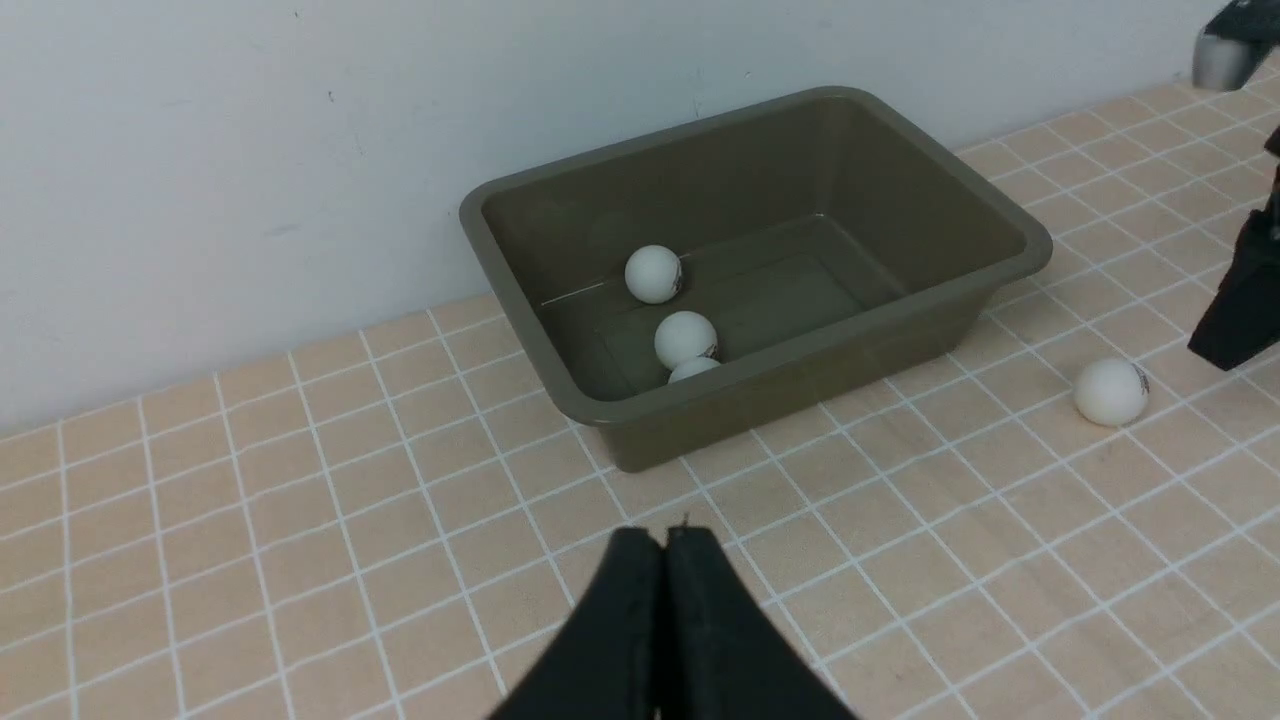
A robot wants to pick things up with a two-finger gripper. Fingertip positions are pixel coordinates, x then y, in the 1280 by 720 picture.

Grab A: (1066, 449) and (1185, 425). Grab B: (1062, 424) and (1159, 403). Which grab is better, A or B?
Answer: B

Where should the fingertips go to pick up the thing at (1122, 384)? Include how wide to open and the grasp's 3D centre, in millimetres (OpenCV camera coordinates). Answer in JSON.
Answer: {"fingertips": [[1053, 386], [1156, 426]], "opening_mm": 59, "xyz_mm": [275, 20, 543]}

